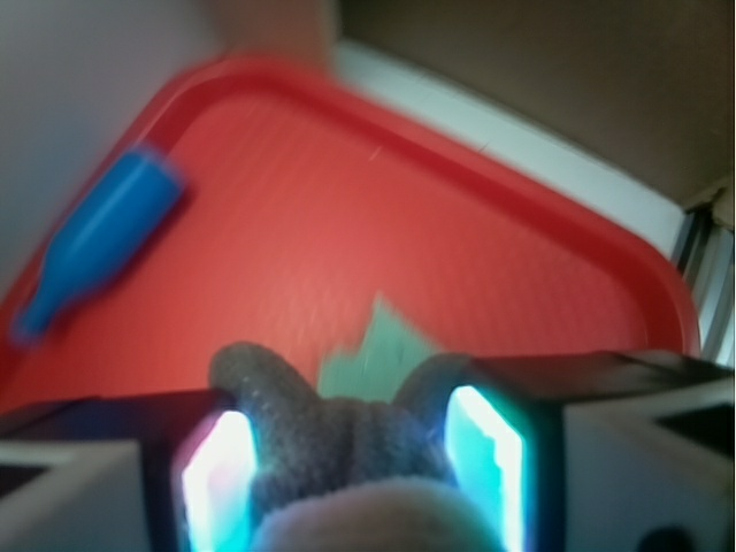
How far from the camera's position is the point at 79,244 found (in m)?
0.169

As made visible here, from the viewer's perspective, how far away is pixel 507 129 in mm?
209

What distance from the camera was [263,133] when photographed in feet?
0.678

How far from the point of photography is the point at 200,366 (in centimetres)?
18.4

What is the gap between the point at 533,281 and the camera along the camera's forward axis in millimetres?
188

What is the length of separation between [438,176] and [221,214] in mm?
116

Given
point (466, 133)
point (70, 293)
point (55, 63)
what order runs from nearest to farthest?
1. point (55, 63)
2. point (70, 293)
3. point (466, 133)

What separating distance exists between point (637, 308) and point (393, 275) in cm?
12.5

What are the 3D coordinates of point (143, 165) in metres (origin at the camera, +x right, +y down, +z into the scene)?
(-0.097, -0.055, 0.174)

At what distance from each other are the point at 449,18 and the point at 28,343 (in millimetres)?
272

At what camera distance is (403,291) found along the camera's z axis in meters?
0.188

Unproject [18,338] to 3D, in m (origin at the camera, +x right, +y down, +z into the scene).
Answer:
(-0.164, 0.028, 0.175)

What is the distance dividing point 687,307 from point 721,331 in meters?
0.032

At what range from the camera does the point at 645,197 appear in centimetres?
20.0

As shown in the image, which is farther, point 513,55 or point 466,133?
point 466,133

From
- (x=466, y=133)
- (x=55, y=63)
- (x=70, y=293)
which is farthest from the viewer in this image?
(x=466, y=133)

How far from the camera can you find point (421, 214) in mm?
196

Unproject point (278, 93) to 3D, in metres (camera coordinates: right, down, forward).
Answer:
(-0.039, -0.104, 0.207)

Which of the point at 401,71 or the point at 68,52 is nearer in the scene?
the point at 68,52

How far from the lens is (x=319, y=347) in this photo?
18.4 centimetres

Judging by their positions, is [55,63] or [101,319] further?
[101,319]

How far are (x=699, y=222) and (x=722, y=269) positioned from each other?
0.099ft
